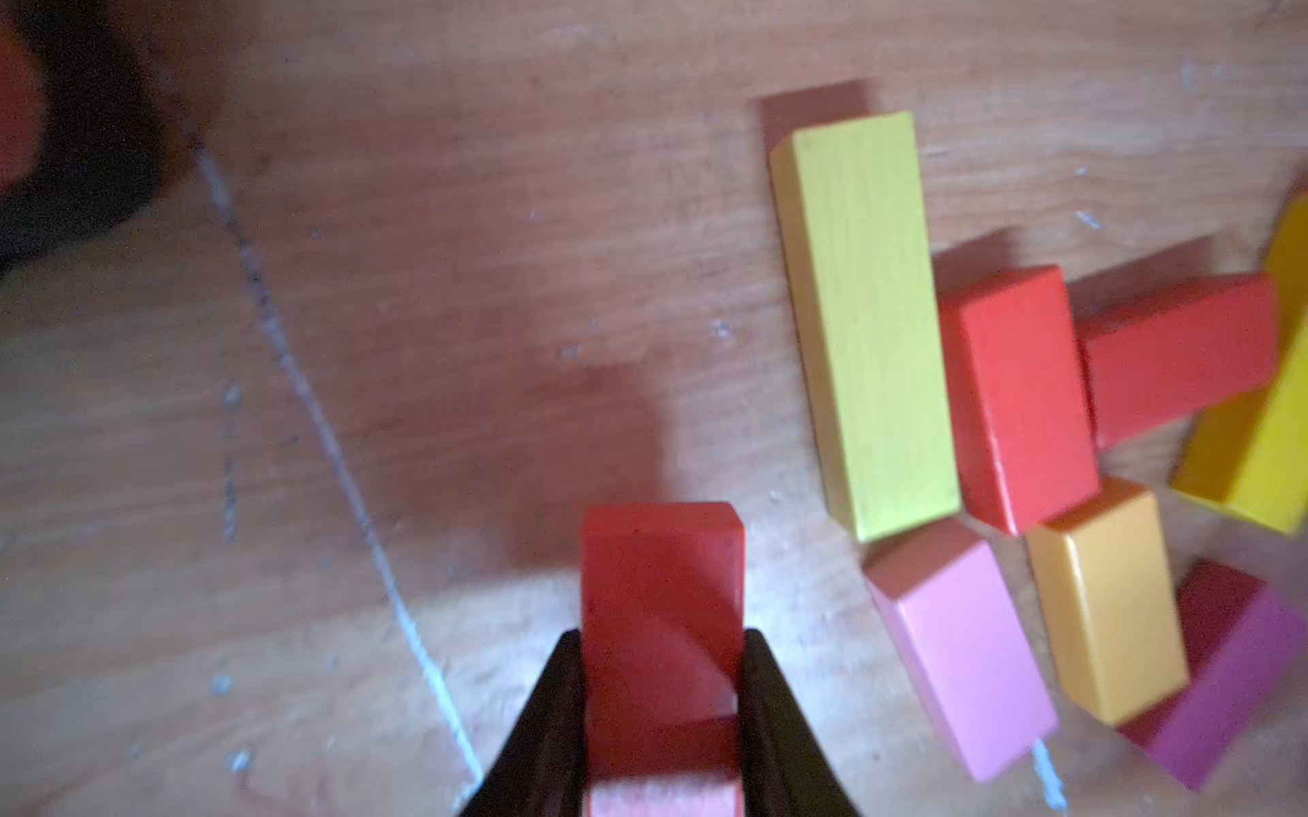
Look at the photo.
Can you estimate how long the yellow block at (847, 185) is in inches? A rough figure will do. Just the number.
3
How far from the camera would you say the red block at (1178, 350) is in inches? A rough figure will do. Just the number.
5
